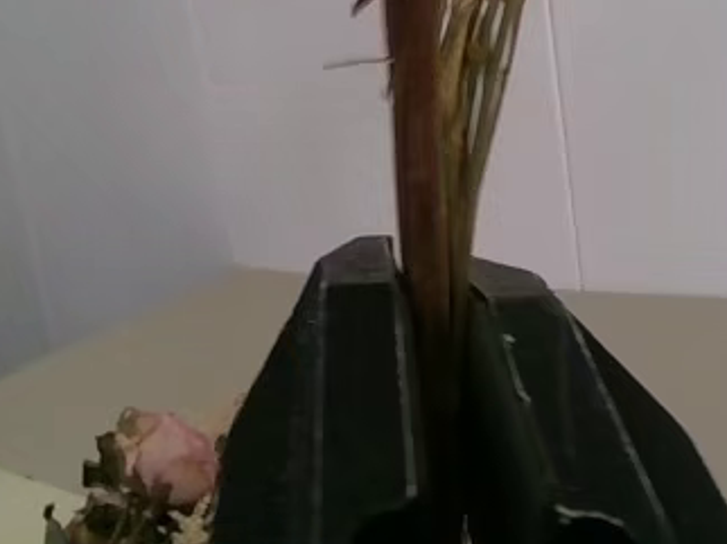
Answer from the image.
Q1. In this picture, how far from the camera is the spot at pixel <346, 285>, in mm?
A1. 80 millimeters from the camera.

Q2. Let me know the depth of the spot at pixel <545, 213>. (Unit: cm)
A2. I'd estimate 72.4 centimeters.

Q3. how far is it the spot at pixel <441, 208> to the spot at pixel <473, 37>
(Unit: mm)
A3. About 17 millimeters.

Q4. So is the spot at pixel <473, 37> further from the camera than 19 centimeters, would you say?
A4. nope

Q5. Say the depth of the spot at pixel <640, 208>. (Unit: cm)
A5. Its depth is about 67.7 centimeters.

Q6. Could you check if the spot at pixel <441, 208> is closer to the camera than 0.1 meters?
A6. yep

